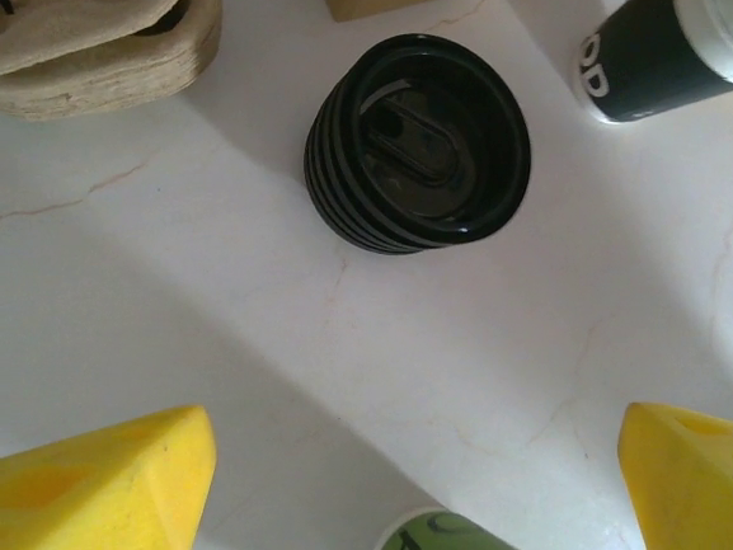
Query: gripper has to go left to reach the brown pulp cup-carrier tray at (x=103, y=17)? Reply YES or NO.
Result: YES.
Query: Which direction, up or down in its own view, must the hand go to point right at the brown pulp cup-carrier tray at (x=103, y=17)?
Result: Up.
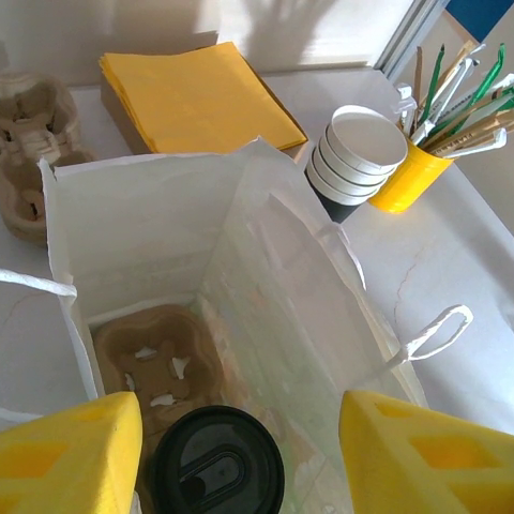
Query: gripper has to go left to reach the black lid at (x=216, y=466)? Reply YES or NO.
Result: YES.
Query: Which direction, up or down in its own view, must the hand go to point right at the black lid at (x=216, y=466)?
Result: Down.
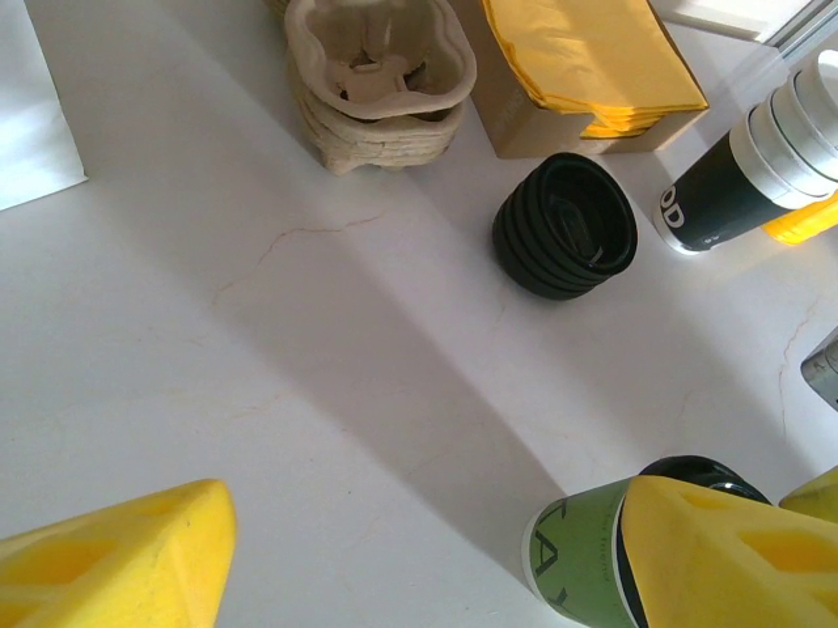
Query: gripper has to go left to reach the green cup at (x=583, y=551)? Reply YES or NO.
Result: NO.
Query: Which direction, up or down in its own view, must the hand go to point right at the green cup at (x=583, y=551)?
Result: Down.
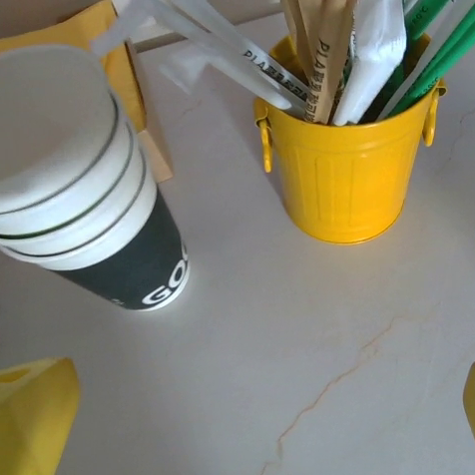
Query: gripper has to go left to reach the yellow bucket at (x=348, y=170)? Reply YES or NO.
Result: NO.
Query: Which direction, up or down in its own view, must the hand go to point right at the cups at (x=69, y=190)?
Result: Up.
